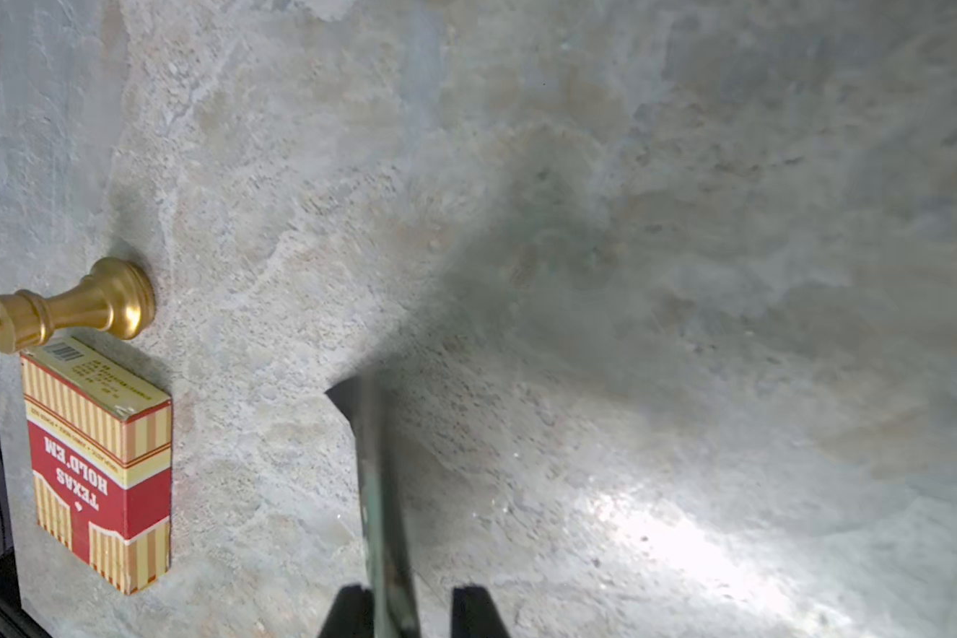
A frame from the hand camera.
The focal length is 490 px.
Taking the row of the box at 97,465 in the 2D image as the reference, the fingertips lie below it.
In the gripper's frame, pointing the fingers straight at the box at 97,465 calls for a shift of 12.7 cm to the left and 4.4 cm down.
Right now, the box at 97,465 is 16.2 cm from the gripper tips.
